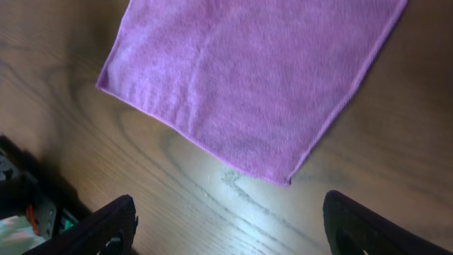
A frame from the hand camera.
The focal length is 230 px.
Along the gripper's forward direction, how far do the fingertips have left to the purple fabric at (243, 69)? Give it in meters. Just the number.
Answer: 0.16
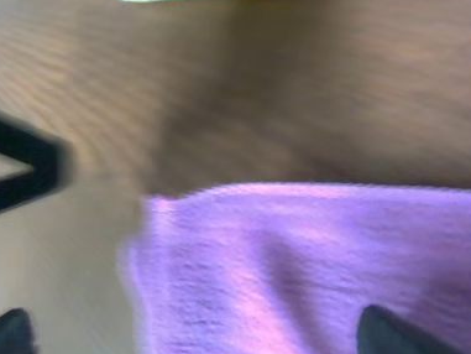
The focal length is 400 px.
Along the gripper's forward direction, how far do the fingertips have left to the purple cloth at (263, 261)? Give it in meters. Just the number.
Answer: 0.07
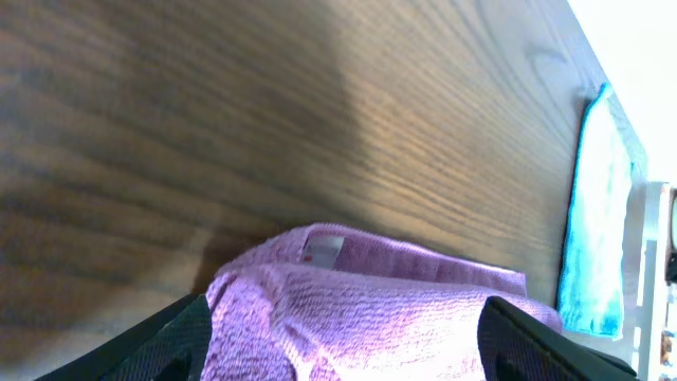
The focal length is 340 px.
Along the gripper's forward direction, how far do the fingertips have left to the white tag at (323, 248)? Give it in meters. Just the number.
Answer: 0.05
